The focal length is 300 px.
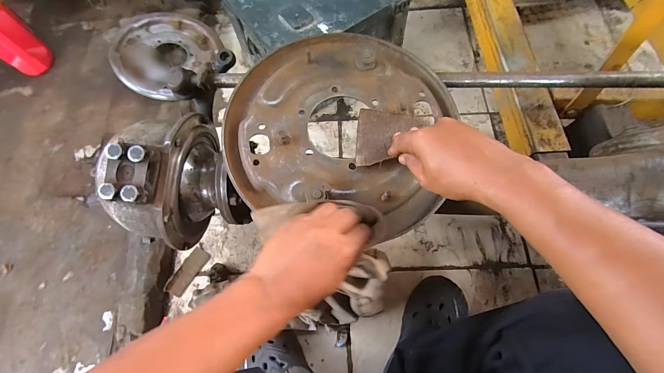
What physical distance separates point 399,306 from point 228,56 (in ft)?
1.919

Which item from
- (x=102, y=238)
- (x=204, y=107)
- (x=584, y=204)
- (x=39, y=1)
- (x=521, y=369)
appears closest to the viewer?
(x=584, y=204)

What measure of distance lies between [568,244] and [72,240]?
94.5 centimetres

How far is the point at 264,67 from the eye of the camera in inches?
16.63

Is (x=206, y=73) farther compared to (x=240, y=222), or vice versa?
(x=206, y=73)

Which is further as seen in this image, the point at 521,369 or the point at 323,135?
the point at 323,135

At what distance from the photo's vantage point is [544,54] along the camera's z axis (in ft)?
2.842

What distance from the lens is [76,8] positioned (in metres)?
0.983

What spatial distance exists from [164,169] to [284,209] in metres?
0.158

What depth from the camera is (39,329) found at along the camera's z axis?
0.649 m

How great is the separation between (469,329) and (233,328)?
0.292 m

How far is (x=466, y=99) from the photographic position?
2.701 feet

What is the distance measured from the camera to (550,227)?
225mm

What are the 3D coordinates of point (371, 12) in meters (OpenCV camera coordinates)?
(0.087, -0.381, 0.664)

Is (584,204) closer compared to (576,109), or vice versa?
(584,204)

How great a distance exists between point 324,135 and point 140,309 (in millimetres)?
578

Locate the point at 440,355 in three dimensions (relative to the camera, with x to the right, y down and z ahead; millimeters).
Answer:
(146, 228, 409)

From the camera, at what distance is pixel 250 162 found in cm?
37.7

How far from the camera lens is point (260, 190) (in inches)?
14.75

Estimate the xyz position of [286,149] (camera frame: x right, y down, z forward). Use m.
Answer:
(-0.057, -0.046, 0.383)

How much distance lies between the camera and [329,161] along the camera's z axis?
1.242 ft

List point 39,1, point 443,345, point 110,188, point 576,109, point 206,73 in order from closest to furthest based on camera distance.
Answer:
point 110,188 < point 443,345 < point 206,73 < point 576,109 < point 39,1

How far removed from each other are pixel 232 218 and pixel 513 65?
0.647 metres
